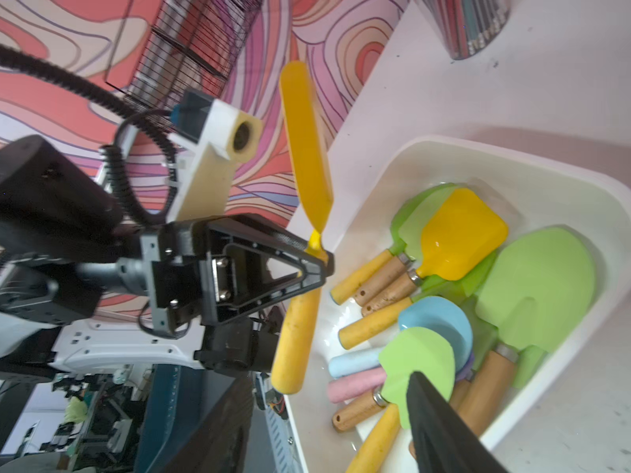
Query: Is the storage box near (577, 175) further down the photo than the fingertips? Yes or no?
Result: No.
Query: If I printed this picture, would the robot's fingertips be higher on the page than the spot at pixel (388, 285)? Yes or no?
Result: No.
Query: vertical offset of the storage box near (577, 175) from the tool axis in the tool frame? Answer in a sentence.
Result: The gripper's vertical error to the storage box near (577, 175), expressed in its own frame, is 41 millimeters up.
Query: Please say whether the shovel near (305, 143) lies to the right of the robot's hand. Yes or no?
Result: no
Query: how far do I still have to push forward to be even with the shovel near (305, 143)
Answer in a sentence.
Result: Projected onto the approach axis, the distance from the fingertips to the shovel near (305, 143) comes to 95 millimeters.
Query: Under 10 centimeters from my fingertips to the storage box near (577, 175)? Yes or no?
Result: no
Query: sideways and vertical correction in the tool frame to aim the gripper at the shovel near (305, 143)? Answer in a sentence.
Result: To line the gripper up with the shovel near (305, 143) in its own frame, it should move 15 millimeters left and 65 millimeters up.
